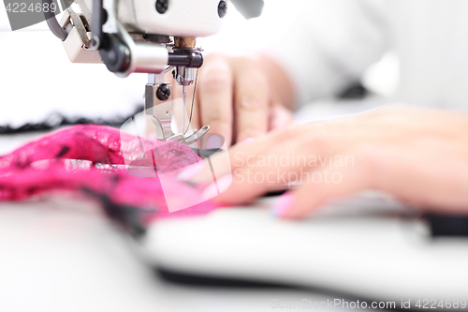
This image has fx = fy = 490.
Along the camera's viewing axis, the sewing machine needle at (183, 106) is 24.0 cm out.
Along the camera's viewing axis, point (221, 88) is 30.8 cm out.
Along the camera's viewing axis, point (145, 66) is 19.6 cm out.
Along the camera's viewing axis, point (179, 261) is 16.5 cm out.
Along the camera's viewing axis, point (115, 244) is 18.3 cm out.
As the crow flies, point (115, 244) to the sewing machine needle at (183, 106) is 8.3 cm.
